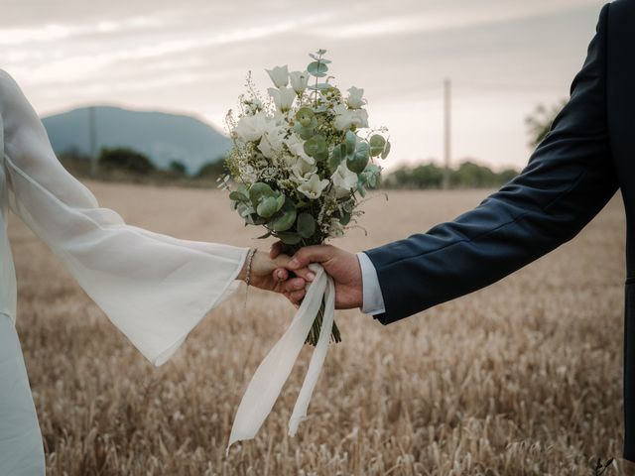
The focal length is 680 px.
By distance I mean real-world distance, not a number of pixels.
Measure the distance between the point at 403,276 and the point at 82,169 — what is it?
151ft

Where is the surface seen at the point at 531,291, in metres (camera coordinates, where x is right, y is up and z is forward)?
(3.12, -0.78, 9.87)

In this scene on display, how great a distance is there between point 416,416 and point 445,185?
39.6 meters

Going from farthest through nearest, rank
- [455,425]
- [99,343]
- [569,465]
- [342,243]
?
[342,243] → [99,343] → [455,425] → [569,465]

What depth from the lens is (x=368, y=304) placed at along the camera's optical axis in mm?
2846

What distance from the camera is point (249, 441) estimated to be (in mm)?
4004

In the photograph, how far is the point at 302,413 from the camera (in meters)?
2.78

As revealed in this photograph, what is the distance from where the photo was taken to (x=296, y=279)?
9.43ft

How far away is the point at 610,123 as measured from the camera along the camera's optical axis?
2.33m

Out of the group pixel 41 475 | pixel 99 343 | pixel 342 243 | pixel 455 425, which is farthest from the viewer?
pixel 342 243

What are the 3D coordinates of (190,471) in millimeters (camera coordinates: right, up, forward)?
(-703, -1289, 3729)

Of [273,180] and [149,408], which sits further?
[149,408]

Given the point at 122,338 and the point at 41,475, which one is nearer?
the point at 41,475

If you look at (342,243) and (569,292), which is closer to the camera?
(569,292)

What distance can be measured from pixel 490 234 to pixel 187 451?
2.38 m

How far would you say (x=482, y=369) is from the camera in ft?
17.2

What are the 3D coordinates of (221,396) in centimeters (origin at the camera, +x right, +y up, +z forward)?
(-66, -110, 469)

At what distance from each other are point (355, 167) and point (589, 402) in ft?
10.3

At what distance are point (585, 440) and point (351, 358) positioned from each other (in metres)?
1.97

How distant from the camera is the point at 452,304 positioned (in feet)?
26.5

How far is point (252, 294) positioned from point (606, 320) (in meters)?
4.85

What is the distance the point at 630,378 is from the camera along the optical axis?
7.79 feet

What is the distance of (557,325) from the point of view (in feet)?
23.1
